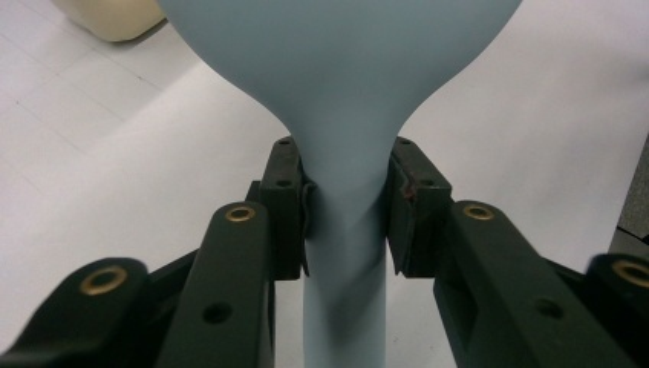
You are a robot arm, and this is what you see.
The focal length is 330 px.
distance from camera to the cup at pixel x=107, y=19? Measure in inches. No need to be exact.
8 in

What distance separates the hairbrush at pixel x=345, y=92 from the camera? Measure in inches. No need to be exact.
3 in

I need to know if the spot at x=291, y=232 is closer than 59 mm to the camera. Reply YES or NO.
NO

